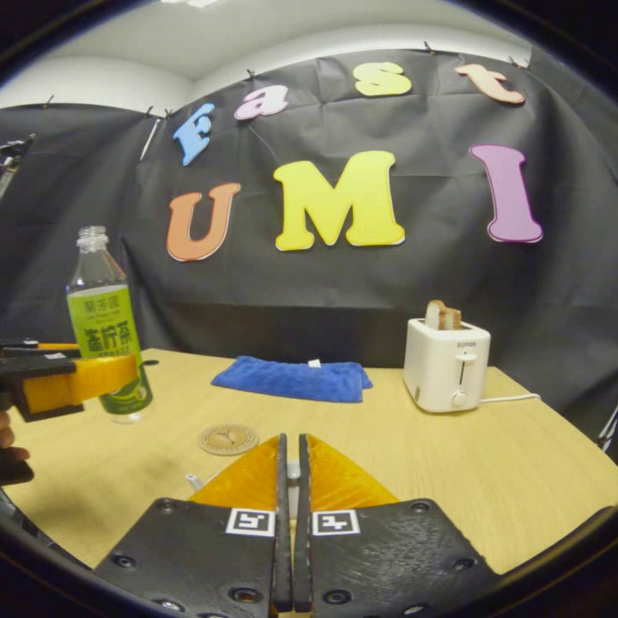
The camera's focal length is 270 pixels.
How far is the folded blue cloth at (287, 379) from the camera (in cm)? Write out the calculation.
Actual size ≈ 37.0 cm
Edge pixels: (217, 375), (372, 384)
Size in the image = √((372 − 217)² + (384 − 375)²) = 155 px
Distance = focal length × actual size / size in the image = 270 × 37.0 / 155 = 64.5 cm
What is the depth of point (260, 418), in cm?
44.9
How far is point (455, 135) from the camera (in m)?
0.49
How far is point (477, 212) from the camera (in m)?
0.50
